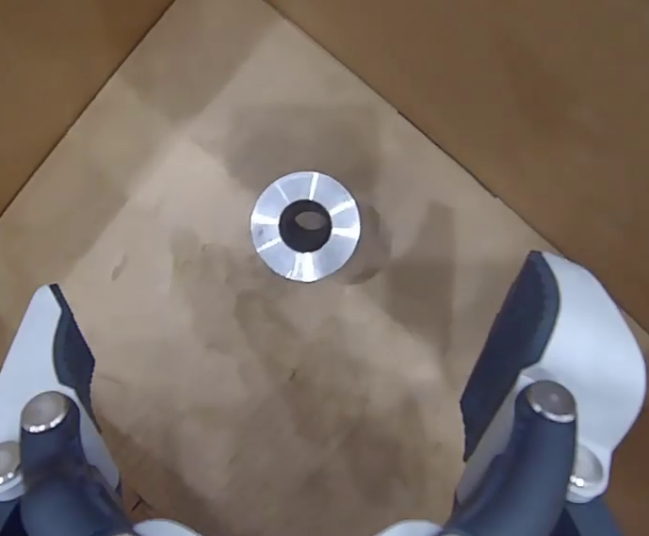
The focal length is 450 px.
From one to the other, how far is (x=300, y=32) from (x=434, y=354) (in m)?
0.160

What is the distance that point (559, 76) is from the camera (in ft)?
0.352

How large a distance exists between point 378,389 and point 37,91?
0.194 meters

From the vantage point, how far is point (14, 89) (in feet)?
0.541

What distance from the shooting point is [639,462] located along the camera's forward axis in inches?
7.55

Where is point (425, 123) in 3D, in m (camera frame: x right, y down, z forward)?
(0.042, -0.060, 0.192)

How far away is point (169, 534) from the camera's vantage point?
0.209 feet

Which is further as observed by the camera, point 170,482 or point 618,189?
point 170,482

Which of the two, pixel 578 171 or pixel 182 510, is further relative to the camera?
pixel 182 510

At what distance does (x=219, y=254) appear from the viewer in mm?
210

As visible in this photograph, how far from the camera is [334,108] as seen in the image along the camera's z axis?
0.670 feet

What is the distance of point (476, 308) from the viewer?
0.208m

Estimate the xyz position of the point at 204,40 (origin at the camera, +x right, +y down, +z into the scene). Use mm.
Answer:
(-58, -105, 204)

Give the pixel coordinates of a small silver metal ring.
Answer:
[306, 224]

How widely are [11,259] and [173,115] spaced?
0.105 meters

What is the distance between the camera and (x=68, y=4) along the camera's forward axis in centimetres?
15.6

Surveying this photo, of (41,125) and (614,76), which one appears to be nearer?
(614,76)

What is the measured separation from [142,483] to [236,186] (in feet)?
0.477
